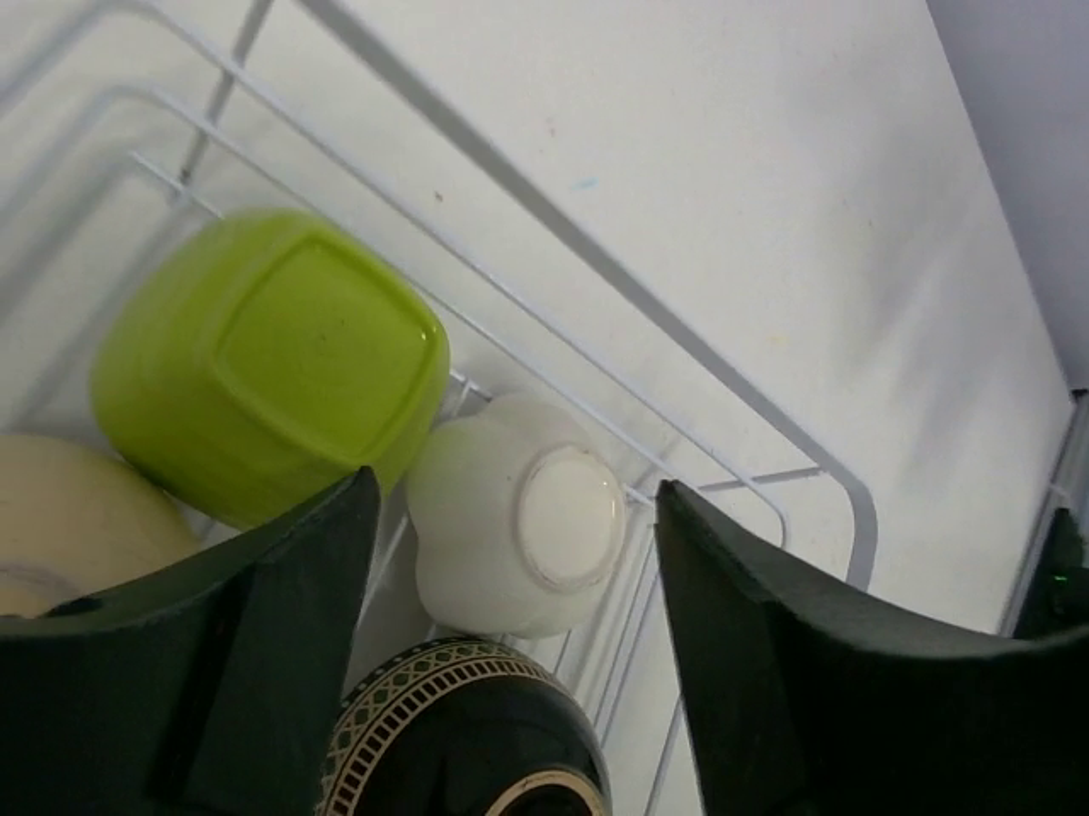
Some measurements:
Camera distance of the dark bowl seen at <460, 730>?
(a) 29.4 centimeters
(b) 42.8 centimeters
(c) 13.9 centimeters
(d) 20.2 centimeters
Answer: d
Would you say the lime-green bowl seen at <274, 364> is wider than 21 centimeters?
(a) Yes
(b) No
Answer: b
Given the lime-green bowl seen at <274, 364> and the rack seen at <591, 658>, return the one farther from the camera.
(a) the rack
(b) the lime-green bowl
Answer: a
